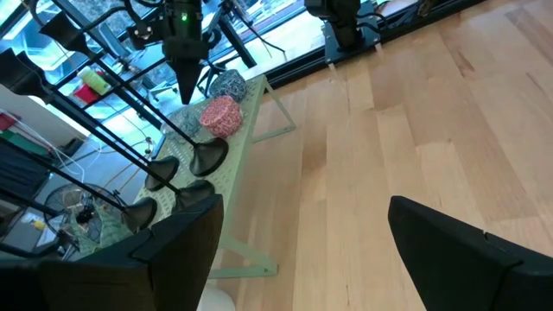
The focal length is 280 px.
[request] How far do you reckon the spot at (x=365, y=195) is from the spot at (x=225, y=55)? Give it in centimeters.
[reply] Approx. 310.7 cm.
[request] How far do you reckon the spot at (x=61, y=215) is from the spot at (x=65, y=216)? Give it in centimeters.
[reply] Approx. 8.4 cm.
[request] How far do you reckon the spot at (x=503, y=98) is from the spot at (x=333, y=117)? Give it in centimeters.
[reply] Approx. 26.2 cm.
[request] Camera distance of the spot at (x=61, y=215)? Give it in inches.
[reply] Approx. 92.3 in.
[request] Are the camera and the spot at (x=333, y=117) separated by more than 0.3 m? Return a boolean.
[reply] True
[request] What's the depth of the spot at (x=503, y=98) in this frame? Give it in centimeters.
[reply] Approx. 38.8 cm.
